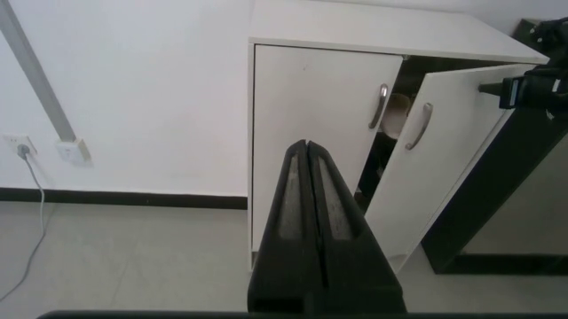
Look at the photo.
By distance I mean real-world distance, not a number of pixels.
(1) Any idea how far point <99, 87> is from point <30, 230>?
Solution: Around 0.599 metres
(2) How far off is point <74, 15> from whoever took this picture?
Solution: Around 0.661 metres
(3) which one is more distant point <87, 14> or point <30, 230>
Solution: Point <30, 230>
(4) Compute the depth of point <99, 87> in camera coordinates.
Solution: Around 0.775 metres
